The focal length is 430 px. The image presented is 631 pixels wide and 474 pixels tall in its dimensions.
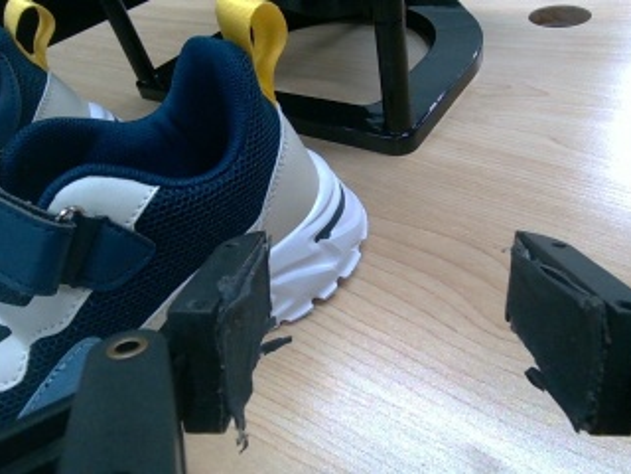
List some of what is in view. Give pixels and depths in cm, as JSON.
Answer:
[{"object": "navy sneaker", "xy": [56, 245], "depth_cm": 11.6}]

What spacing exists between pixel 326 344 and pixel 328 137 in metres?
0.152

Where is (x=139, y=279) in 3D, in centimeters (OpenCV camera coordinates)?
(-5.4, 1.3, 13.7)

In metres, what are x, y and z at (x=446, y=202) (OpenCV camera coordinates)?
(0.070, -0.018, 0.222)

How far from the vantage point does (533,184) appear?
21.7cm

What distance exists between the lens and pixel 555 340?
0.078 m

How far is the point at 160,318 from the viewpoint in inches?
5.90

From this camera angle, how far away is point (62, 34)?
0.600 meters

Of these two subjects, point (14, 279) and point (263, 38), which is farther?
point (263, 38)

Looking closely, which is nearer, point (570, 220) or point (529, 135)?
point (570, 220)

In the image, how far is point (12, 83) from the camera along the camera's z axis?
233 mm

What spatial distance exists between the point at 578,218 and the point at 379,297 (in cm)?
10.4

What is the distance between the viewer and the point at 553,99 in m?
0.267

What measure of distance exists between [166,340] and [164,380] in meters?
0.010

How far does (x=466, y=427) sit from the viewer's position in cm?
14.3

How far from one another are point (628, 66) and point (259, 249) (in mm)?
314

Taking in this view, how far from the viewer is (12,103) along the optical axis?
23.4 cm

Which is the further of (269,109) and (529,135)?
(529,135)
